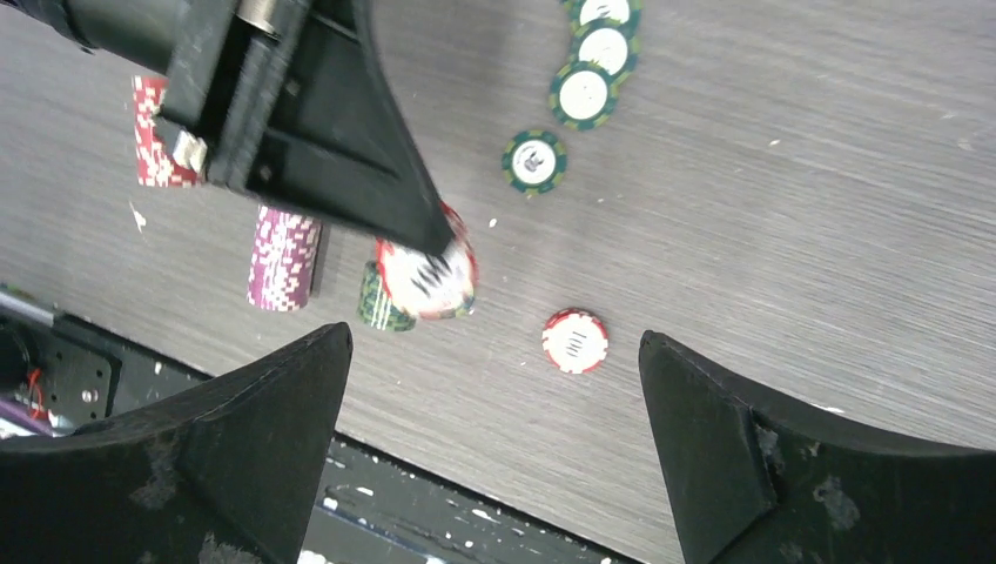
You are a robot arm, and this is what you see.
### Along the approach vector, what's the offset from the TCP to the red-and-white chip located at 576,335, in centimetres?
~10.0 cm

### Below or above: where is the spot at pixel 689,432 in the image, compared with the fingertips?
below

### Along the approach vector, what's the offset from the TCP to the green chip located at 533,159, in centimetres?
~18.0 cm

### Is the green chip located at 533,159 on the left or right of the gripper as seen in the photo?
right

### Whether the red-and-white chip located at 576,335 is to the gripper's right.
yes

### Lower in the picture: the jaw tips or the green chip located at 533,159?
the jaw tips

